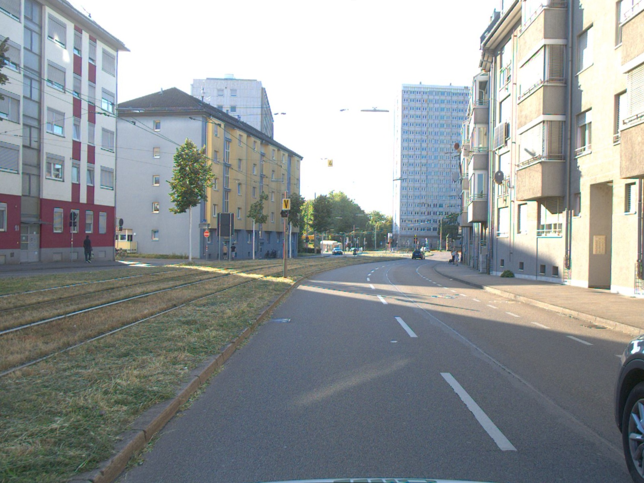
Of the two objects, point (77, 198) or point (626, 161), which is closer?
point (626, 161)

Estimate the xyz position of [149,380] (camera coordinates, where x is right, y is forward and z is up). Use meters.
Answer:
(-1.70, 6.52, -1.31)

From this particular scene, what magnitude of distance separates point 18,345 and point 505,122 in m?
28.3

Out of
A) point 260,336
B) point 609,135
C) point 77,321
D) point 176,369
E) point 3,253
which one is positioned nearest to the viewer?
point 176,369

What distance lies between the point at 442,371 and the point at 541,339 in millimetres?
3472

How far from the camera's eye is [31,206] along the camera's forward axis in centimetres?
4058

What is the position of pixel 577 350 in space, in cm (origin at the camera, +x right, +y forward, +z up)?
(378, 946, -154)

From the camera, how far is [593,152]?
2151 cm

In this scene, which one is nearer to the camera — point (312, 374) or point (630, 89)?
point (312, 374)

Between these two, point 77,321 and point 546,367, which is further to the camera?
point 77,321

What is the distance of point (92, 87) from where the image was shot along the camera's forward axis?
47.3 meters

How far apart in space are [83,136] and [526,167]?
32.0 meters

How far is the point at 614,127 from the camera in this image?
1982 centimetres

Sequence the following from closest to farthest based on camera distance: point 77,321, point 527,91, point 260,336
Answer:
1. point 260,336
2. point 77,321
3. point 527,91

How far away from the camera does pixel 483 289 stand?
2302cm

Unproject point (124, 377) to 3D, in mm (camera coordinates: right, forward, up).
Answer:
(-1974, 6602, -1295)

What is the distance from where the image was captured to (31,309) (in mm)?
13447

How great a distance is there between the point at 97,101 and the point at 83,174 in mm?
5638

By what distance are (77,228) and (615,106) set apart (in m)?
36.7

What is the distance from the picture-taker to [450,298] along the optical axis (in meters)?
18.1

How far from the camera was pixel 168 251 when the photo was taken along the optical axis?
6988 centimetres

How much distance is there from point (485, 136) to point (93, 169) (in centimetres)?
2773

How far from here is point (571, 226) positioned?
925 inches
